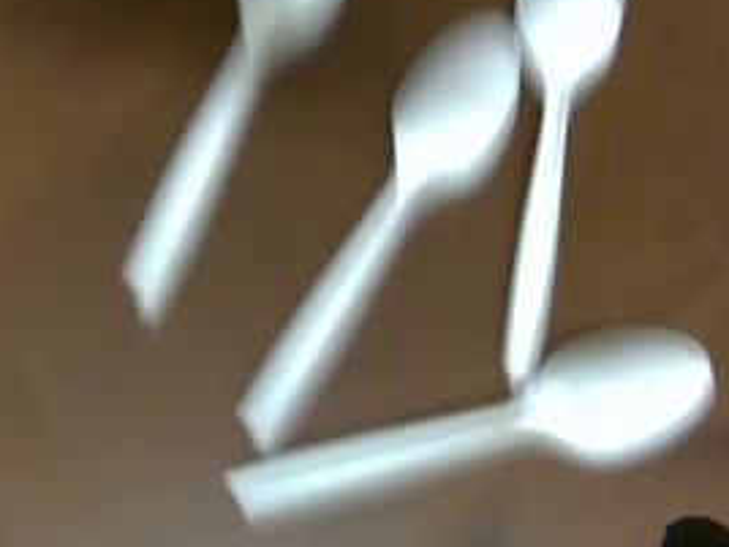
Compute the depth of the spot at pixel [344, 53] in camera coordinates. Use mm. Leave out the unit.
323
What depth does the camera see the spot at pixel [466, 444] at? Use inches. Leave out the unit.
12.4
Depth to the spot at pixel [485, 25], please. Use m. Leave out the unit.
0.327
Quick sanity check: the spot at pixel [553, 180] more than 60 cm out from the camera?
No.
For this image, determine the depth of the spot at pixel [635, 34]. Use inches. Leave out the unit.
13.0
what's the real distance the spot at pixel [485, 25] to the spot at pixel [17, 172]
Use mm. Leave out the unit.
179
